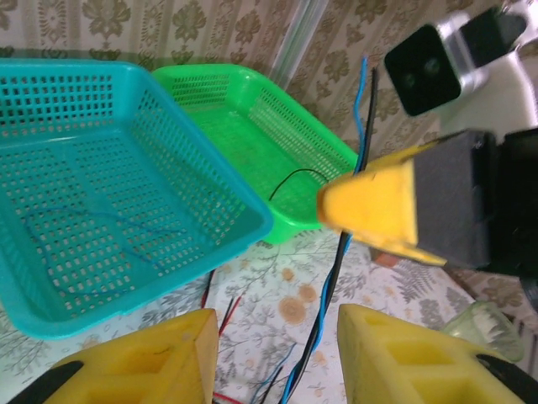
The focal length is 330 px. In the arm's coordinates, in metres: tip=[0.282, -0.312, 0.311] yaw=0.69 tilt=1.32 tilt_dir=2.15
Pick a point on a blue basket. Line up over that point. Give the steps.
Blue basket: pixel (122, 205)
Where the gripper would land: below the image
Error right in the image: about -0.110 m
Error up in the image: about 0.280 m
Image right, in the arm's axes = (cos(yaw), sin(yaw)) = (cos(0.69), sin(0.69)) = (0.771, 0.637)
Image up, in the arm's axes = (-sin(yaw), cos(yaw)) = (-0.637, 0.771)
Move = error right * image right + error up * image up = -0.110 * (0.771, 0.637) + 0.280 * (-0.637, 0.771) = (-0.263, 0.146) m
New position = tip + move = (0.282, -0.312) + (-0.263, 0.146) = (0.019, -0.166) m
Length of the move = sqrt((-0.263)^2 + 0.146^2) = 0.301 m
Already lined up (within 0.02 m)? 0.301 >= 0.02, so no
